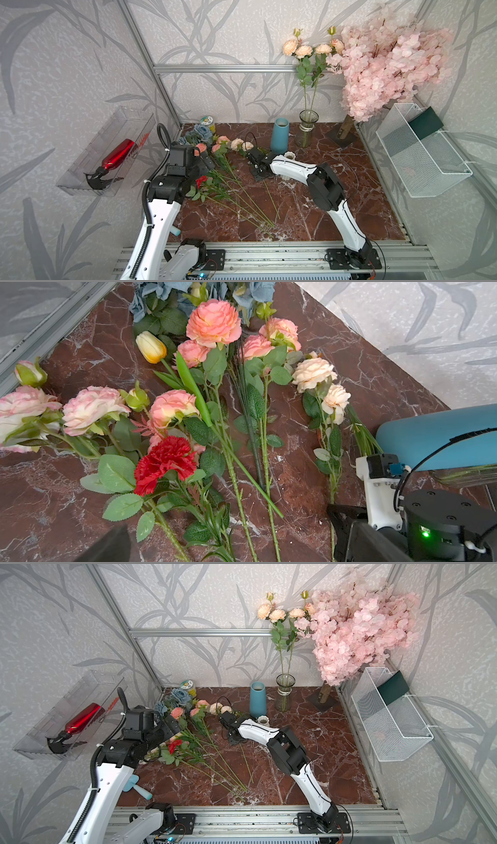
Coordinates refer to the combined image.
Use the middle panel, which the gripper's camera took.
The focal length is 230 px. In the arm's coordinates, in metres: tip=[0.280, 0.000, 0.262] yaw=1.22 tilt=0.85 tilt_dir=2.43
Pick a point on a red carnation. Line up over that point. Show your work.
Red carnation: at (165, 461)
Going straight down, the gripper lands at: (179, 505)
Gap right in the image ≈ -0.022 m
Gap up in the image ≈ 0.044 m
Image right, in the arm's axes = (cos(yaw), sin(yaw)) = (cos(1.22), sin(1.22)) = (0.344, 0.939)
Image up, in the arm's axes = (-sin(yaw), cos(yaw)) = (-0.939, 0.344)
Move = gap right * image right + gap up * image up = -0.022 * (0.344, 0.939) + 0.044 * (-0.939, 0.344) = (-0.049, -0.006) m
Target = tip + move = (0.280, 0.000) + (-0.049, -0.006) = (0.231, -0.006) m
Distance to move = sqrt((-0.049)^2 + (-0.006)^2) = 0.049 m
Already lined up (within 0.02 m)? 0.049 >= 0.02, so no
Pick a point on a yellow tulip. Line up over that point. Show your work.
Yellow tulip: at (151, 347)
Going straight down, the gripper lands at: (179, 505)
Gap right in the image ≈ -0.052 m
Gap up in the image ≈ 0.196 m
Image right, in the arm's axes = (cos(yaw), sin(yaw)) = (cos(1.22), sin(1.22)) = (0.344, 0.939)
Image up, in the arm's axes = (-sin(yaw), cos(yaw)) = (-0.939, 0.344)
Move = gap right * image right + gap up * image up = -0.052 * (0.344, 0.939) + 0.196 * (-0.939, 0.344) = (-0.202, 0.019) m
Target = tip + move = (0.280, 0.000) + (-0.202, 0.019) = (0.078, 0.019) m
Distance to move = sqrt((-0.202)^2 + 0.019^2) = 0.203 m
Already lined up (within 0.02 m)? 0.203 >= 0.02, so no
